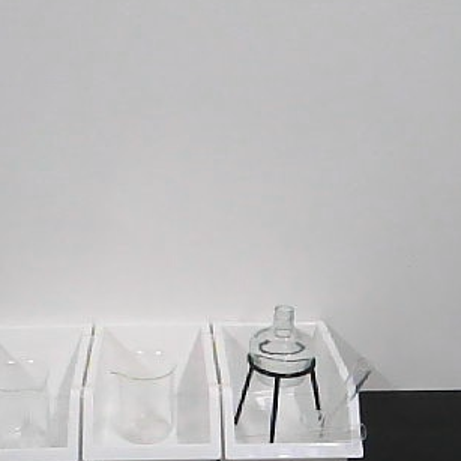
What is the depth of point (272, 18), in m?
0.854
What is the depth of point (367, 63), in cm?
88.0
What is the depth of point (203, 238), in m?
0.956
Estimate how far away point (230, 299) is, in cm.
99.4
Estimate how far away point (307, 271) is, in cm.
97.9
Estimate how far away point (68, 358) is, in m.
1.002
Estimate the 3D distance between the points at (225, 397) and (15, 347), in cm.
31.9
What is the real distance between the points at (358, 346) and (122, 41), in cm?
50.1
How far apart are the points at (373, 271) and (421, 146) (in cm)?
16.7
